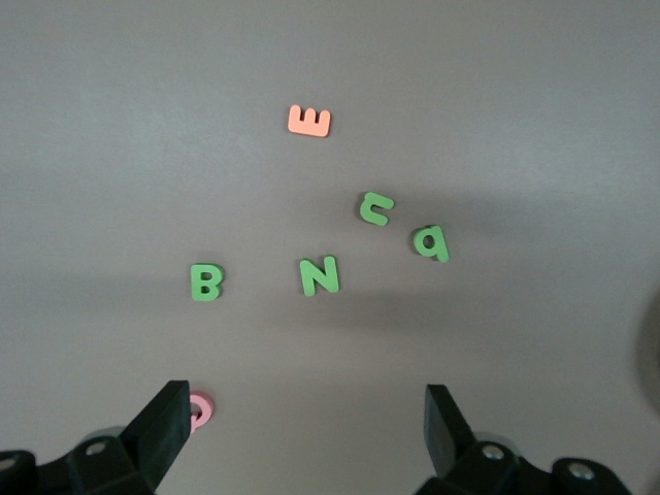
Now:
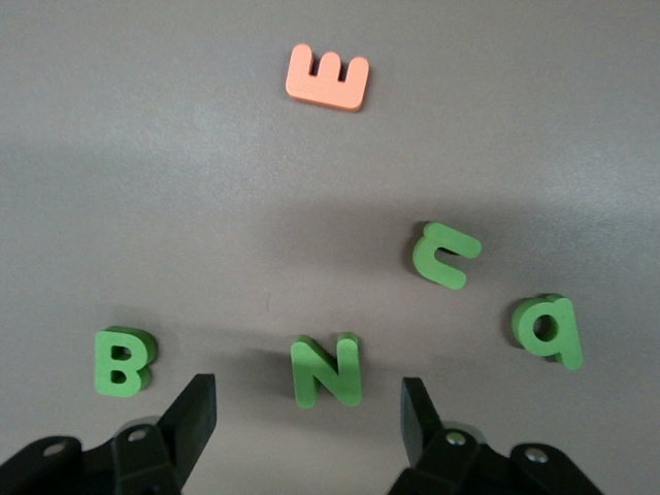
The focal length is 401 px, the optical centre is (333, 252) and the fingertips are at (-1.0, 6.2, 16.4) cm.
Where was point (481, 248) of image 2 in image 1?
[393, 203]
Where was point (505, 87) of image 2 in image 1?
[399, 120]
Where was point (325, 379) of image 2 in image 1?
[319, 279]
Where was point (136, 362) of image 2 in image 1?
[215, 280]
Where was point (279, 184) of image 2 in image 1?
[287, 177]
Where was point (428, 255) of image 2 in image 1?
[367, 209]
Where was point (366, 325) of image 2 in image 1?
[338, 249]
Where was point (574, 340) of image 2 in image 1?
[443, 247]
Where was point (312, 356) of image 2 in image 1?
[312, 267]
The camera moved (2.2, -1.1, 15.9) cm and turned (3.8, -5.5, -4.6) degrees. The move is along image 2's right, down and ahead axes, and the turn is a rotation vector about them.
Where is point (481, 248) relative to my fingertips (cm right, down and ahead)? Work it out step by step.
In image 1: (393, 203)
Lens distortion: small
With the camera's turn undone = (393, 203) rotated by (-3.8, 5.5, 4.6) degrees = (435, 236)
Shift in x = 435 - 481 = -46 px
Pixels from centre = 435 - 333 = 102 px
Depth = (focal length * move right - pixels from centre * move ahead) / shift = (401 * 2.2 - 102 * 15.9) / (-46) = (882.2 - 1621.8) / (-46) = -739.6 / (-46) = 16.1 cm
Right of the camera = (x - centre x) * depth / focal length = (481 - 333) * 16.1 / 401 = 5.9 cm
Down from the camera = (y - centre y) * depth / focal length = (248 - 252) * 16.1 / 401 = -0.2 cm
Offset = (right, down, depth) - fingertips = (5.9, -0.2, 16.1) - (-1.0, 6.2, 16.4) = (6.9, -6.4, -0.3) cm
Between the fingers? no
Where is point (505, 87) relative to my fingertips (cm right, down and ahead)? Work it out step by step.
In image 1: (399, 120)
Lens distortion: small
With the camera's turn undone = (399, 120) rotated by (-3.8, 5.5, 4.6) degrees = (447, 154)
Shift in y = 154 - 87 = 67 px
Pixels from centre = 154 - 252 = -98 px
Depth = (focal length * move down - pixels from centre * move ahead) / shift = (401 * (-1.1) - (-98) * 15.9) / 67 = (-441.1 - (-1558.2)) / 67 = 1117.1 / 67 = 16.7 cm
Right of the camera = (x - centre x) * depth / focal length = (505 - 333) * 16.7 / 401 = 7.2 cm
Down from the camera = (y - centre y) * depth / focal length = (87 - 252) * 16.7 / 401 = -6.9 cm
Offset = (right, down, depth) - fingertips = (7.2, -6.9, 16.7) - (-1.0, 6.2, 16.4) = (8.2, -13.1, 0.3) cm
Between the fingers? no
